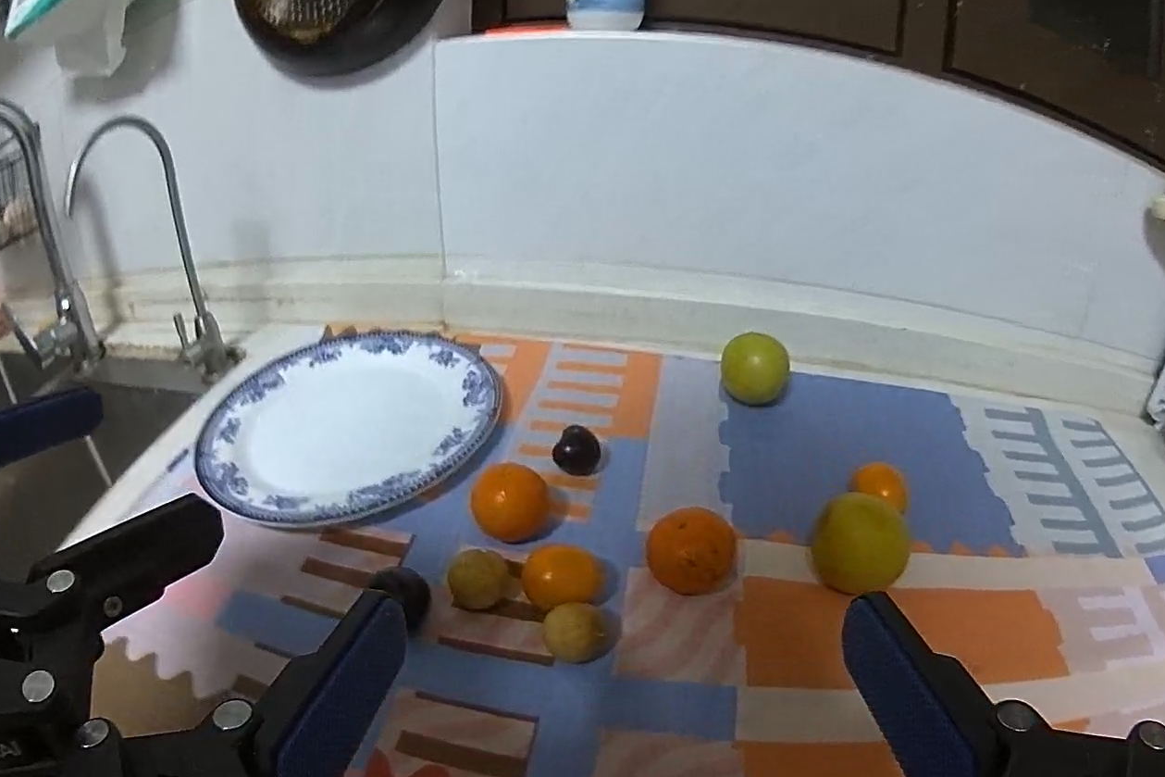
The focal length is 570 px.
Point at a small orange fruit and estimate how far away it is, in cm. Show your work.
Position in the image: (689, 545)
Edges: (646, 551), (736, 551)
Span in the image = 736 - 646 = 90 px
Actual span ≈ 4.0 cm
Depth = focal length · actual span / span in the image = 570 · 4.0 / 90 = 25.3 cm
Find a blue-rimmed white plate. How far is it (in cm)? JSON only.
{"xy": [345, 429], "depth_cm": 34.9}
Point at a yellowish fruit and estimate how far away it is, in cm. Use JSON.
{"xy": [859, 537], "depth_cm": 24.0}
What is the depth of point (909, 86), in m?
0.325
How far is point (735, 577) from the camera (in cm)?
26.9
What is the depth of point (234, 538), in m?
0.263
